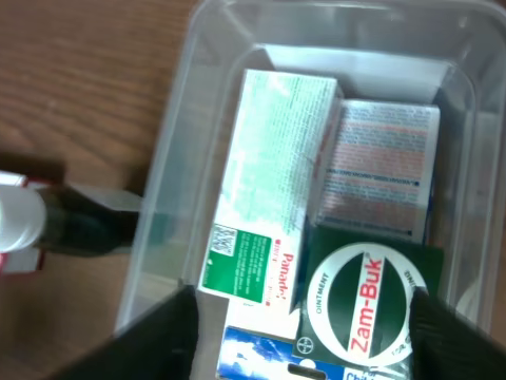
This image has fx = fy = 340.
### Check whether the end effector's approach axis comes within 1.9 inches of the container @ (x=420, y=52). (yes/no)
no

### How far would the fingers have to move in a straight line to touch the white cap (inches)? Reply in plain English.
5.2 inches in a straight line.

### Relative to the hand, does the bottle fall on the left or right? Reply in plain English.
My answer: left.

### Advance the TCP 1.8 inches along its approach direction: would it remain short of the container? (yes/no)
yes

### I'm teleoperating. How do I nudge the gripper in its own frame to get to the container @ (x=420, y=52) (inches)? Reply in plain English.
It's 2.0 inches to the right, 2.5 inches up and 3.5 inches forward in the gripper's frame.

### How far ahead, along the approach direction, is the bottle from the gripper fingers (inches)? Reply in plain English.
Something like 2.7 inches.

